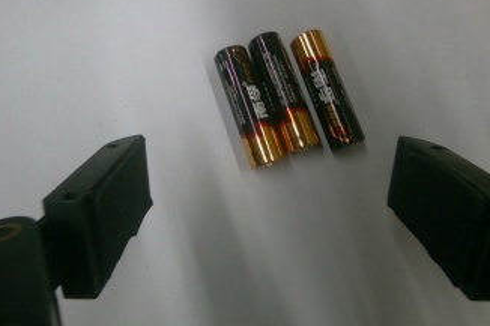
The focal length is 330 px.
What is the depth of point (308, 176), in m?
0.135
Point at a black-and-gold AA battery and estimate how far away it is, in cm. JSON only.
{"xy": [317, 66], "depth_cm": 12.9}
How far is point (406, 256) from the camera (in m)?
0.131
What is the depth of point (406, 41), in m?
0.146
